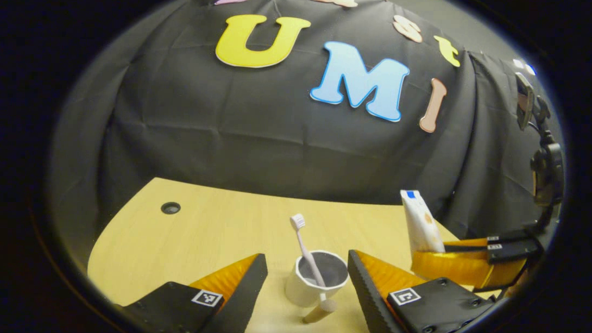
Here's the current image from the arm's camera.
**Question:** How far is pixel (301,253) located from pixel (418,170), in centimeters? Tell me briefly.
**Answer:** Straight-line distance, pixel (301,253) to pixel (418,170): 68.7 cm.

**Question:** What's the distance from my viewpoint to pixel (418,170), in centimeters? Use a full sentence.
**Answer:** Measured from the camera, pixel (418,170) is 67.6 cm away.

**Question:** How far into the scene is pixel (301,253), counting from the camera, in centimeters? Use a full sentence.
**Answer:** The picture puts pixel (301,253) at a depth of 35.5 cm.

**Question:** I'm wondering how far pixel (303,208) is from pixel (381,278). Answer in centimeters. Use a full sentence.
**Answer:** A string stretched from pixel (381,278) to pixel (303,208) would measure 49.3 cm.

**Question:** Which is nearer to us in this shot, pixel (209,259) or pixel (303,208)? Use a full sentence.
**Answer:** When pixel (209,259) and pixel (303,208) are compared by distance to the camera, the closer is pixel (209,259).

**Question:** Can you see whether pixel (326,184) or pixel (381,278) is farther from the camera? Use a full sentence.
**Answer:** Between pixel (326,184) and pixel (381,278), the one lying at greater depth is pixel (326,184).

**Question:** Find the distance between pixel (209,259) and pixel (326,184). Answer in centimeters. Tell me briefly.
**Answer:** Straight-line distance, pixel (209,259) to pixel (326,184): 54.6 cm.

